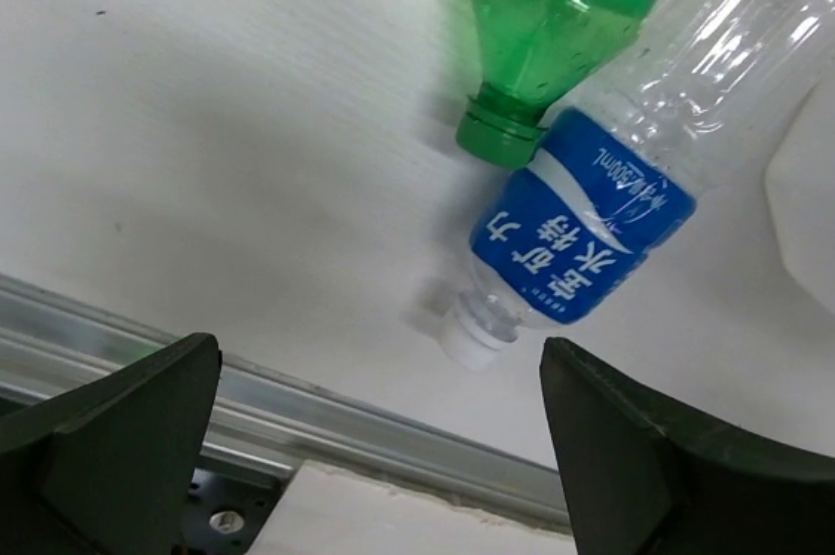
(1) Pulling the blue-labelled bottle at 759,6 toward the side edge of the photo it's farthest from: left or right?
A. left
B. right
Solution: A. left
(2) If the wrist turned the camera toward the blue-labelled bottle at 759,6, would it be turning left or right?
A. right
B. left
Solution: A. right
